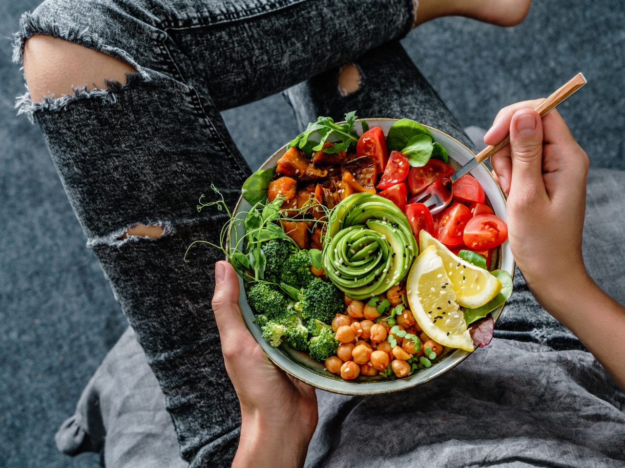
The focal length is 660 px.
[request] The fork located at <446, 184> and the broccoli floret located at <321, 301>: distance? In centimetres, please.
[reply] 13.0
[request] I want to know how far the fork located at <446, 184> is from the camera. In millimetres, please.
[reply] 497
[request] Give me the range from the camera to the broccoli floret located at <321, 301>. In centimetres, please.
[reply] 47.9
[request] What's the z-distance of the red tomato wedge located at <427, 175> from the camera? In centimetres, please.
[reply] 49.6
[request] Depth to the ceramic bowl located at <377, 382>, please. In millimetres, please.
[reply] 471
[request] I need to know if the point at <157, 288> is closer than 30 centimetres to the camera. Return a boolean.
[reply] False
